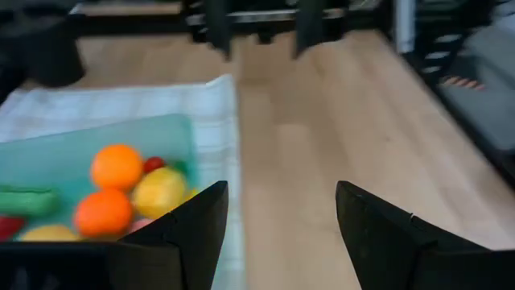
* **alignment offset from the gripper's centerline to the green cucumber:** 0.255 m to the left, then 0.087 m down
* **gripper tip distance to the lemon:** 0.190 m
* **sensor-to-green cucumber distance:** 0.267 m
